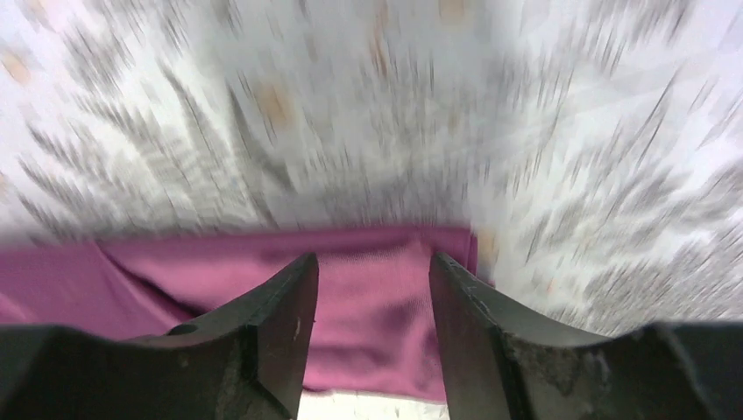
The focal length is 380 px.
How far is the cloth at (83,286) from my fingertips (inches)?
Answer:
5.5
